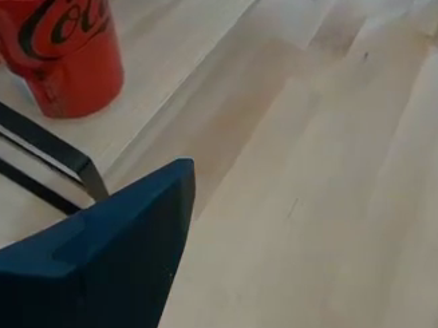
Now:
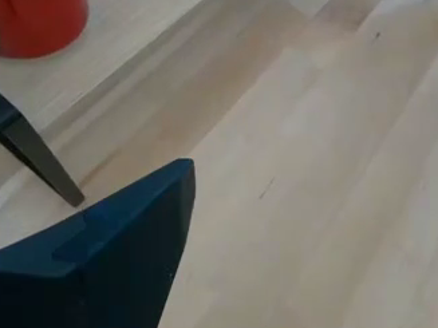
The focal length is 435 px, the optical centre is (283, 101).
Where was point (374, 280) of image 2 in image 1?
[405, 273]
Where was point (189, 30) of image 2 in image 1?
[199, 77]
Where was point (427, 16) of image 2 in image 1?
[408, 30]
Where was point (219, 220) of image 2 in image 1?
[255, 241]
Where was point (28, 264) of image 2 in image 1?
on the gripper
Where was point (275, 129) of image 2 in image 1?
[290, 152]
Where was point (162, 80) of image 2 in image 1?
[183, 126]
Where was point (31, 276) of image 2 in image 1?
on the gripper
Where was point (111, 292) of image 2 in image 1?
on the gripper
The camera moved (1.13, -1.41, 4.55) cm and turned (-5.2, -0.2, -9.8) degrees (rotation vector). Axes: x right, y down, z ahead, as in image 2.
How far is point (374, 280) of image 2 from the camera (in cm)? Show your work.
Match in image 1: (405, 273)
Lens distortion: small
With the camera's turn undone = (405, 273) rotated by (5.2, 0.2, 9.8) degrees = (376, 247)
Disparity in y = 247 - 280 = -33 px
Pixels from centre = 247 - 101 = 146 px
Depth = (focal length × move down - pixels from centre × move ahead) / disparity = (435 × (-1.41) - 146 × 4.55) / (-33) = (-613.35 - 664.3) / (-33) = -1277.65 / (-33) = 38.7 cm
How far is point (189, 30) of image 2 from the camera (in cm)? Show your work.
Match in image 1: (199, 77)
Lens distortion: small
With the camera's turn undone = (199, 77) rotated by (5.2, 0.2, 9.8) degrees = (208, 23)
Disparity in x = 208 - 189 = 19 px
Pixels from centre = 208 - 283 = -75 px
Depth = (focal length × move right - pixels from centre × move ahead) / disparity = (435 × 1.13 - (-75) × 4.55) / 19 = (491.55 - (-341.25)) / 19 = 832.8 / 19 = 43.8 cm
